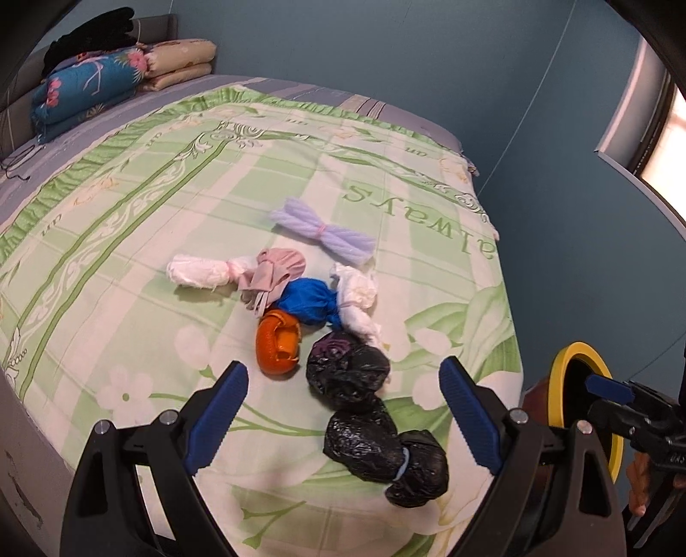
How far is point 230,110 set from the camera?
656 mm

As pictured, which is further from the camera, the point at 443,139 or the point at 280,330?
the point at 443,139

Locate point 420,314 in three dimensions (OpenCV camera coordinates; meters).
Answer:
(0.101, 0.030, 0.334)

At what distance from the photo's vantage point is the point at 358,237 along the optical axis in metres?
0.352

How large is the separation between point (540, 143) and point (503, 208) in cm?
42.6

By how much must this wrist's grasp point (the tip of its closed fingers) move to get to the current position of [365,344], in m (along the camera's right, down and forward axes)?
(0.020, 0.013, 0.103)

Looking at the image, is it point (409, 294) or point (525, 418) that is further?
point (409, 294)

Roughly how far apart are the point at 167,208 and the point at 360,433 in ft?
1.384

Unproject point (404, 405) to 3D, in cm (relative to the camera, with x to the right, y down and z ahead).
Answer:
(6.3, 11.8, 25.1)

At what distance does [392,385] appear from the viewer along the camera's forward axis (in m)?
0.263

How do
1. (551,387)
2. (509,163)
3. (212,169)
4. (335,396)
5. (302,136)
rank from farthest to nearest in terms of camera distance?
(509,163)
(302,136)
(212,169)
(551,387)
(335,396)

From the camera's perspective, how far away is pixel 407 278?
0.370m

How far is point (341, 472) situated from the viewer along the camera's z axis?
7.60 inches

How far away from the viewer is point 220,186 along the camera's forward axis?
40.6 centimetres

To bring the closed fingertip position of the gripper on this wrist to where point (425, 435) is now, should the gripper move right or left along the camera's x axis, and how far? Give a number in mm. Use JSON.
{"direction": "right", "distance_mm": 79}

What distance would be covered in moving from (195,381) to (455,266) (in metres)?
0.408

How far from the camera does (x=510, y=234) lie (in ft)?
3.391

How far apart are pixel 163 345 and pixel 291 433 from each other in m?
0.157

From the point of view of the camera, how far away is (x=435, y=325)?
32.8cm

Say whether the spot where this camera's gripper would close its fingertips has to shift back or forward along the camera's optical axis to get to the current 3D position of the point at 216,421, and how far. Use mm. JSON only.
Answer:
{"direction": "back", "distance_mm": 54}

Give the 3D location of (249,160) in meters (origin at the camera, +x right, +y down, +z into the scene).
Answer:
(-0.194, -0.272, 0.474)

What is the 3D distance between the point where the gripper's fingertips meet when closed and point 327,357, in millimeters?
93

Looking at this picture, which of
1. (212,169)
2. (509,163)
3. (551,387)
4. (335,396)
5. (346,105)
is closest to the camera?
(335,396)

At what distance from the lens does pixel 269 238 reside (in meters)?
0.355

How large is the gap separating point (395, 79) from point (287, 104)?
89.8cm

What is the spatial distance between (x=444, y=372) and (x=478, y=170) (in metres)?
1.760

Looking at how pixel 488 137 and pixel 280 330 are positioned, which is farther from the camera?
pixel 488 137
